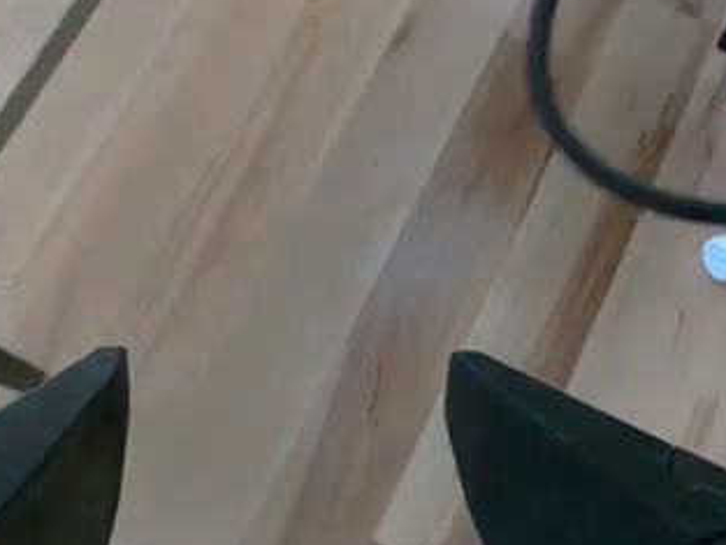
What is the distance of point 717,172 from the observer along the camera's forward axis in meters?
0.358

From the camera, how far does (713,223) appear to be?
1.149ft

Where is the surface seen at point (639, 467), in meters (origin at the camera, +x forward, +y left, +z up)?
(0.076, -0.025, -0.018)

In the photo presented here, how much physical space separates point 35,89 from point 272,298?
0.157 metres

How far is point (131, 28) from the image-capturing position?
1.099ft

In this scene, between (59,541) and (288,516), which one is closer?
(59,541)

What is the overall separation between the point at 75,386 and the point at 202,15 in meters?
0.291

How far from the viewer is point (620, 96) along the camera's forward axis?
0.361m

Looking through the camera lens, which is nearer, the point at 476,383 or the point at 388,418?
the point at 476,383

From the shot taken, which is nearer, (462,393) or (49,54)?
(462,393)

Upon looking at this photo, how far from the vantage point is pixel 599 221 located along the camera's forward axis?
0.344 metres

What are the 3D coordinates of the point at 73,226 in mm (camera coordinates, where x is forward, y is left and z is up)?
(309, 125, 20)

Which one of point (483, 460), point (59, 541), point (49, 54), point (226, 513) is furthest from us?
point (226, 513)

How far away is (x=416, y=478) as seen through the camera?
30.5 cm

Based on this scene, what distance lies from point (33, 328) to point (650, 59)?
30.1cm

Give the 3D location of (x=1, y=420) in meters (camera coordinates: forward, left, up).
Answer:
(0.075, 0.038, -0.016)

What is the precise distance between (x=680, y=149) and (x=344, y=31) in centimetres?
15.8

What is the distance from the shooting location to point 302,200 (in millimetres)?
326

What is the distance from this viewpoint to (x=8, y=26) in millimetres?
171

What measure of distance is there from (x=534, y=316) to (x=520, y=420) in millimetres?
246

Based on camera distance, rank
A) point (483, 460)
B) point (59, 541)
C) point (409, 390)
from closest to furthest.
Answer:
point (59, 541) < point (483, 460) < point (409, 390)

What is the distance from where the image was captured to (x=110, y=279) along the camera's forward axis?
30.6 centimetres

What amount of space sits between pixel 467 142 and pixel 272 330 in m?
0.121
